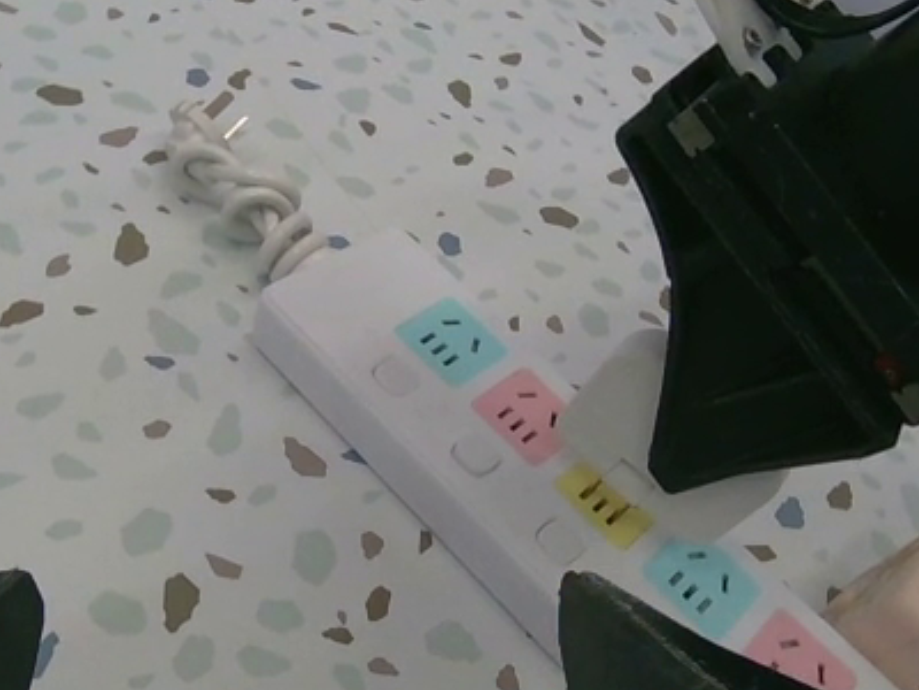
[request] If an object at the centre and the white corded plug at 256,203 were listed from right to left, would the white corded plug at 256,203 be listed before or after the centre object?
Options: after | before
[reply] after
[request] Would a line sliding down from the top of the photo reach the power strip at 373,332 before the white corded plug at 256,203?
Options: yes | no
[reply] no
